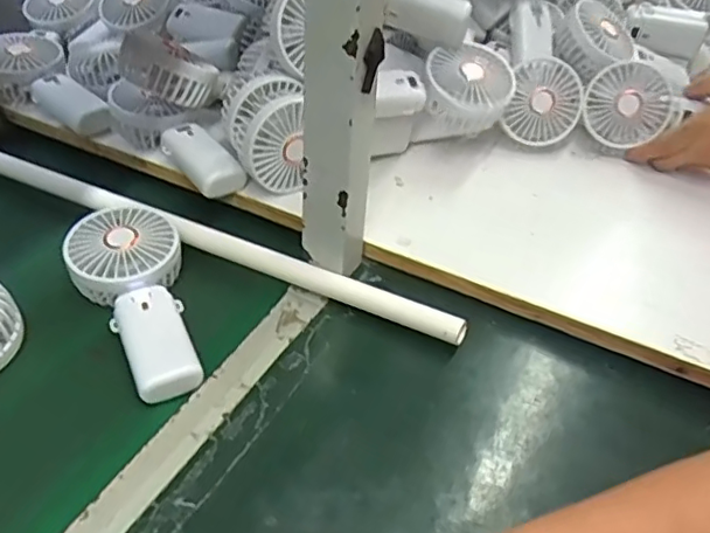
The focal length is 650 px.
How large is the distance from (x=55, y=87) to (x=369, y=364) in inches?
17.43

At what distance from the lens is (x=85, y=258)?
0.507 metres

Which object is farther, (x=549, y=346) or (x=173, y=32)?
(x=173, y=32)

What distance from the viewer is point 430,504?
40.6cm

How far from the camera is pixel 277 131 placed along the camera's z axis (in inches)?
22.10

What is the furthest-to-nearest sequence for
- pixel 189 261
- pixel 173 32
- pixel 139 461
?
pixel 173 32
pixel 189 261
pixel 139 461

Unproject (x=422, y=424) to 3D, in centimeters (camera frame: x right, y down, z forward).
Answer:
(4.6, 10.9, 45.2)

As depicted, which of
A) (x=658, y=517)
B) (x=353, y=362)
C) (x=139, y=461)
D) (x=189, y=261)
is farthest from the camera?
(x=189, y=261)

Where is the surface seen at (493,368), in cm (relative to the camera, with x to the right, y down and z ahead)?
(10.4, 7.7, 49.1)

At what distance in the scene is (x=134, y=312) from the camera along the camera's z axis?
19.04 inches

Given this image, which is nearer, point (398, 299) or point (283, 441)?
point (283, 441)

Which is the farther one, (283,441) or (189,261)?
(189,261)

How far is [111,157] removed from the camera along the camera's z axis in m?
0.656

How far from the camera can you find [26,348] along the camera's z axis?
479 mm

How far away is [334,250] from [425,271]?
0.083 metres

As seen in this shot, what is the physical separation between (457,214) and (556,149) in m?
0.174

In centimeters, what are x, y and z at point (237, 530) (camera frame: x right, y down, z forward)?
(-6.8, 15.4, 38.2)

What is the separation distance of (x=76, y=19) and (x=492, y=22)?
496mm

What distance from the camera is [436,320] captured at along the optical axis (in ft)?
1.629

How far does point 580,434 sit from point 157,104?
0.467 meters

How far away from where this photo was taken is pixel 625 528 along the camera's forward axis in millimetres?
312

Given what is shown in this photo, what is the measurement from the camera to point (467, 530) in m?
0.397

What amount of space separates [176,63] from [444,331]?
0.324 m
